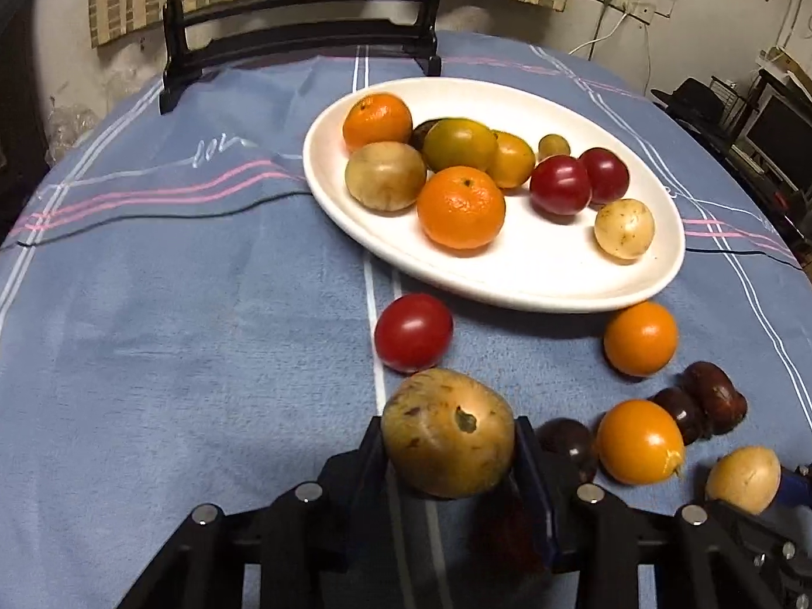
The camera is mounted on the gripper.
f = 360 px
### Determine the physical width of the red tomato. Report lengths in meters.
around 0.03 m

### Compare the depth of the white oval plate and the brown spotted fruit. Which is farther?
the white oval plate

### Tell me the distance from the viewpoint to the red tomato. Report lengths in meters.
around 0.13 m

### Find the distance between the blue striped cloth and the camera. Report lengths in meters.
around 0.13 m

